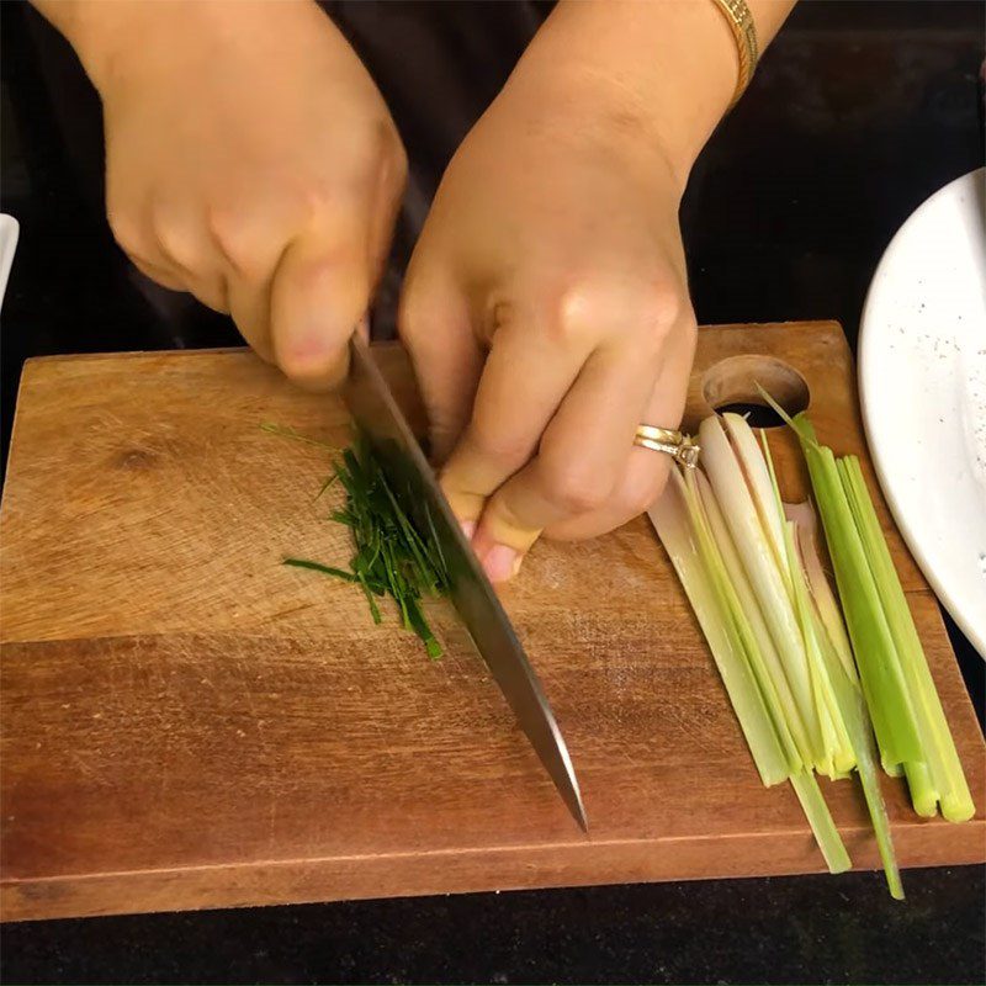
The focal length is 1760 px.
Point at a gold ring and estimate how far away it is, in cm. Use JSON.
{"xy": [668, 444], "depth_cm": 54.6}
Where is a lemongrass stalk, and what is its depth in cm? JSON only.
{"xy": [846, 714], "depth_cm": 55.8}
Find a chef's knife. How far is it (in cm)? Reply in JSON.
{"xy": [460, 568], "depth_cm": 54.2}
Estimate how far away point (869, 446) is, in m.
0.611
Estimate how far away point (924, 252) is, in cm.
64.5
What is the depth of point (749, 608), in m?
0.578
